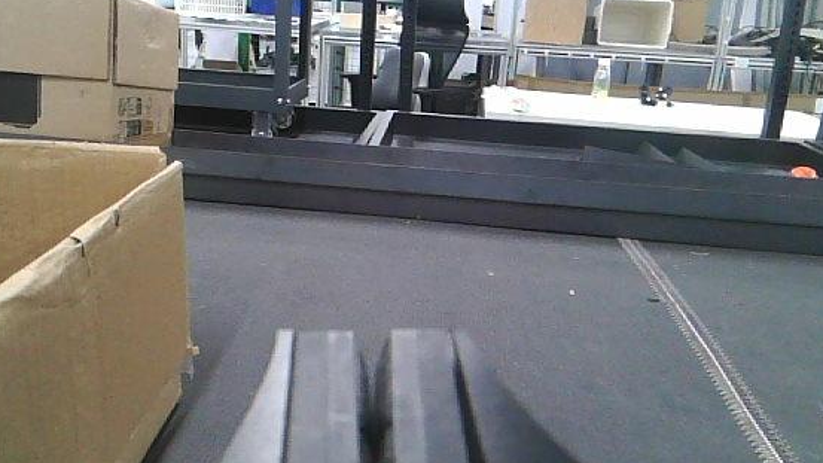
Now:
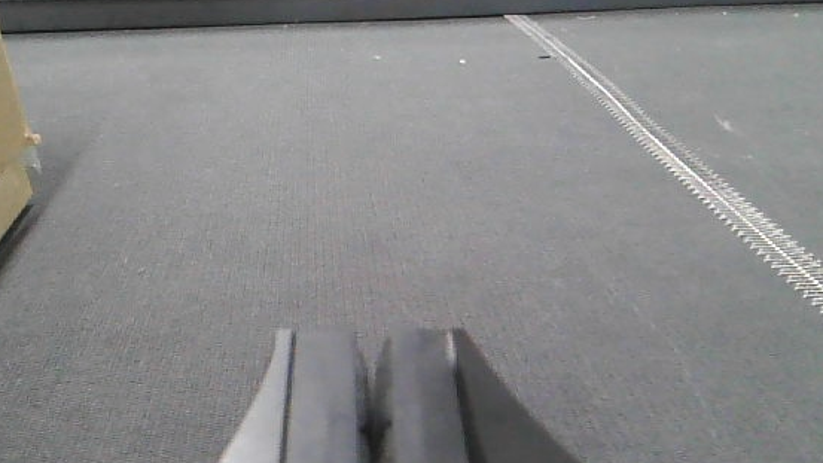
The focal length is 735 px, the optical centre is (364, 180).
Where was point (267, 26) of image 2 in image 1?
[392, 220]
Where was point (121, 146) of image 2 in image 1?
[256, 347]
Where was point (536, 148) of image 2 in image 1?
[637, 415]
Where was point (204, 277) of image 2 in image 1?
out of view
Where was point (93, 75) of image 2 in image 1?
[237, 258]
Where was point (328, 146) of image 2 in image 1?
hidden
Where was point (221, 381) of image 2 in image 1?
out of view
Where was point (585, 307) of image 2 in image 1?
out of view
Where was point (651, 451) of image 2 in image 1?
out of view
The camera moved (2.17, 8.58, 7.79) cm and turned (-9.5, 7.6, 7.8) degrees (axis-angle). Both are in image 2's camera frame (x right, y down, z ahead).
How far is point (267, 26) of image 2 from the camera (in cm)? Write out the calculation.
Match in image 1: (392, 220)
Lens distortion: small
With the camera's turn undone = (392, 220) rotated by (9.5, -7.6, -7.8) degrees = (291, 100)
Disparity in y = 100 − 26 = 74 px
Pixels from centre = 100 − 180 = -80 px
Depth = (focal length × move down − pixels from centre × move ahead) / disparity = (735 × 8.58 − (-80) × 7.79) / 74 = (6306.3 − (-623.2)) / 74 = 6929.5 / 74 = 93.6 cm
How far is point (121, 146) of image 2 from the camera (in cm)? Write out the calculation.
Match in image 1: (256, 347)
Lens distortion: small
With the camera's turn undone = (256, 347) rotated by (9.5, -7.6, -7.8) degrees = (174, 245)
Disparity in y = 245 − 146 = 99 px
Pixels from centre = 245 − 180 = 65 px
Depth = (focal length × move down − pixels from centre × move ahead) / disparity = (735 × 8.58 − 65 × 7.79) / 99 = (6306.3 − 506.35) / 99 = 5799.95 / 99 = 58.6 cm
